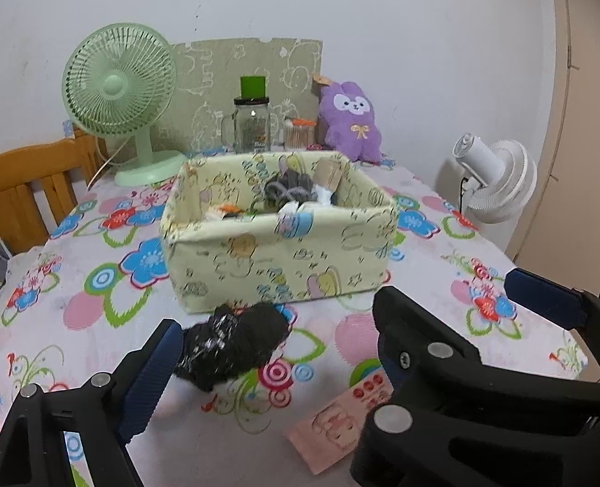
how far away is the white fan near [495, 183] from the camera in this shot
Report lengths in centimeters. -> 66.9 cm.
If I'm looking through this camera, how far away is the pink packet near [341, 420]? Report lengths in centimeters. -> 16.4 cm.
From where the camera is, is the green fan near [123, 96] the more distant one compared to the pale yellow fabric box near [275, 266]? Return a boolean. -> True
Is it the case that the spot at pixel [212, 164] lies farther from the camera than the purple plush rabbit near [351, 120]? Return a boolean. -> False
